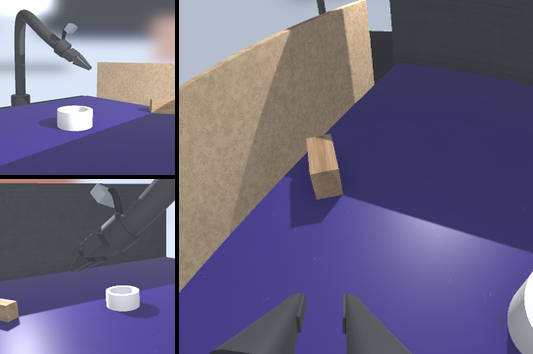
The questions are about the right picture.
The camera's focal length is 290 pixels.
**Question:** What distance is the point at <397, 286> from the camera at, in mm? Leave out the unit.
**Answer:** 302

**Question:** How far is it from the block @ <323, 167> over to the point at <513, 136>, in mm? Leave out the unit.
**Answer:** 359

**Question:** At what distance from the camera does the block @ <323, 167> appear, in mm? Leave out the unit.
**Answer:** 389

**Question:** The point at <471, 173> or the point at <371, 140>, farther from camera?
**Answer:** point at <371, 140>

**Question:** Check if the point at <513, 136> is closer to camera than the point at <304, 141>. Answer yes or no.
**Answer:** yes

